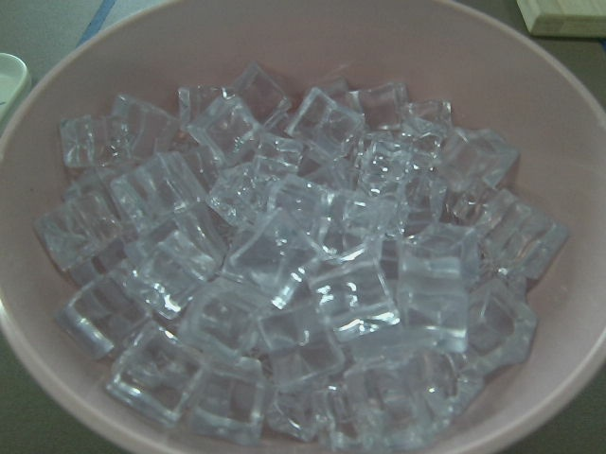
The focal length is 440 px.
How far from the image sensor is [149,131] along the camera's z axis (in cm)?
18.7

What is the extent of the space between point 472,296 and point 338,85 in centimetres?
12.5

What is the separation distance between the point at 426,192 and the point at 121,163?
126 millimetres

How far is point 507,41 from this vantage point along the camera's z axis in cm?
17.9

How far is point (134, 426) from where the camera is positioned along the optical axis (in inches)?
3.92

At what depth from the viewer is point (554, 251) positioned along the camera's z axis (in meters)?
0.162

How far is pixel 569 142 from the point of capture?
16.5 centimetres

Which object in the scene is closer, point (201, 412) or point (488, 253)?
point (201, 412)

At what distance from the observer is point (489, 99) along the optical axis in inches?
7.70

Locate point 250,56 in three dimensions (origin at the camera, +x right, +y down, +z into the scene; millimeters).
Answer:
(-26, -84, 214)

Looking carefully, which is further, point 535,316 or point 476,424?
point 535,316

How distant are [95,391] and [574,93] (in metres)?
0.182

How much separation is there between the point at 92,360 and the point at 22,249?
40 millimetres

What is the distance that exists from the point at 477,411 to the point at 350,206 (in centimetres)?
8.1

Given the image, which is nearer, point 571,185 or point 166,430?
point 166,430

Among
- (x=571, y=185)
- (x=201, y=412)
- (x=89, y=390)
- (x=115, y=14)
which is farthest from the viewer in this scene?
(x=115, y=14)

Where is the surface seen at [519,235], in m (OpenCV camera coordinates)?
(0.083, 0.002, 0.168)

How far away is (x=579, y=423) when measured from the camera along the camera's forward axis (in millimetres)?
186

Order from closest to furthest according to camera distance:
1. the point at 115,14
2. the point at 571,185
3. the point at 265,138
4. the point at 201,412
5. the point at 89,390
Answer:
the point at 89,390
the point at 201,412
the point at 571,185
the point at 265,138
the point at 115,14

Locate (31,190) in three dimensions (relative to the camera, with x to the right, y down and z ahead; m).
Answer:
(-0.092, -0.013, 0.148)

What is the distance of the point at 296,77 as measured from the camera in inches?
8.81

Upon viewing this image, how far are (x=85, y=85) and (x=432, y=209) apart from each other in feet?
0.485

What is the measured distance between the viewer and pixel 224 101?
197mm
